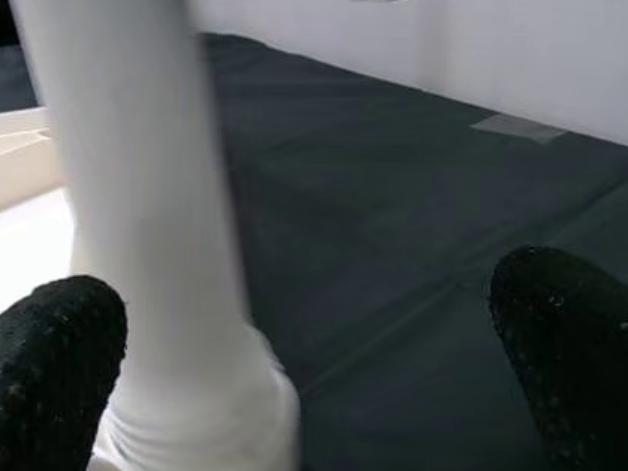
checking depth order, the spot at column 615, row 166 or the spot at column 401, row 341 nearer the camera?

spot at column 401, row 341

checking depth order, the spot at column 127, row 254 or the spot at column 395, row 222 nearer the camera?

spot at column 127, row 254

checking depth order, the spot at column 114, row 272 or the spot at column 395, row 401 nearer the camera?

spot at column 114, row 272

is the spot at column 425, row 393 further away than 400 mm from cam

no

